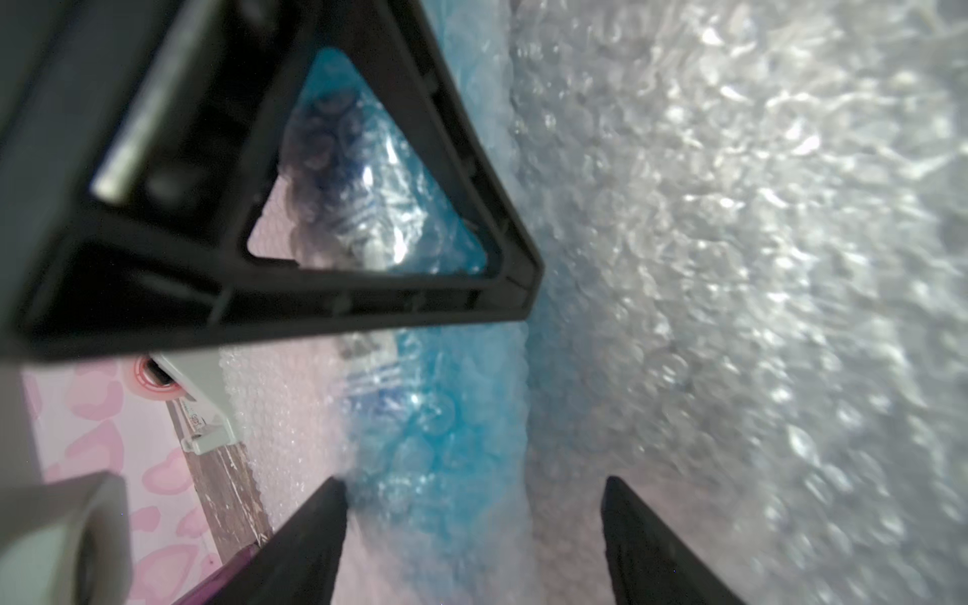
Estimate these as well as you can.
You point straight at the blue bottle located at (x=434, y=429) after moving 0.9 centimetres to the left and 2.6 centimetres up.
